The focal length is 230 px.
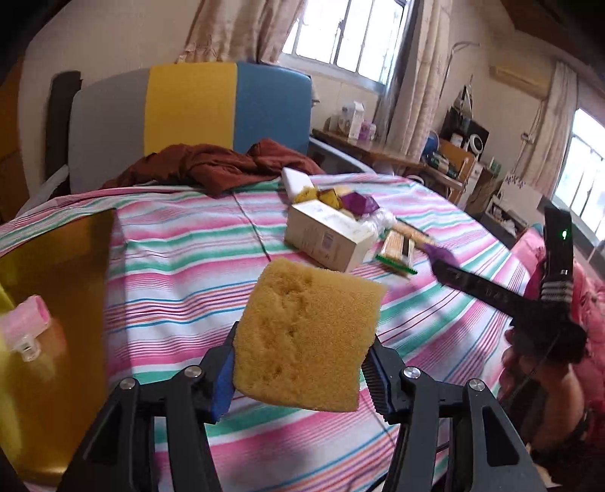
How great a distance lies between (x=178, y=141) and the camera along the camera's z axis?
0.775 meters

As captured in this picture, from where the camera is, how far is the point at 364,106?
1436 millimetres

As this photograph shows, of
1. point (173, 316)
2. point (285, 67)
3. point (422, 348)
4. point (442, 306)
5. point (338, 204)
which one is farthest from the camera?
point (285, 67)

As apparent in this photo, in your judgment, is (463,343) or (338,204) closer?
(463,343)

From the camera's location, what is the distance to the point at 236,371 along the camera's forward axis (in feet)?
0.267

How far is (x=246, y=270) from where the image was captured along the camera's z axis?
0.247 m

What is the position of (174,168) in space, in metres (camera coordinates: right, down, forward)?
(-0.241, -0.151, 0.377)

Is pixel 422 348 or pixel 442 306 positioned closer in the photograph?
pixel 422 348

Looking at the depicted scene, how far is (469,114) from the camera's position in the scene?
1.375 m

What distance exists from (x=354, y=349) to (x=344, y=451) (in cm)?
10.4

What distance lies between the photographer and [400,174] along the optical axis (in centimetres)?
133.3

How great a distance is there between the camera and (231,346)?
0.089 m

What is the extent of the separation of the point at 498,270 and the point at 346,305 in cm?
52.0

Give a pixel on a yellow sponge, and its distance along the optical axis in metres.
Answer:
(306, 337), 0.087 metres

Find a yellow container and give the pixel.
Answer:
(56,258)

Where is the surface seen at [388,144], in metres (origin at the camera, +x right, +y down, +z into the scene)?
(0.656, -0.789, 1.579)

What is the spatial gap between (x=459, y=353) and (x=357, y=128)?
1351 mm

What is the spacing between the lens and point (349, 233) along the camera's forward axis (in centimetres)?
25.8

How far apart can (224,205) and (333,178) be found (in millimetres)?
291
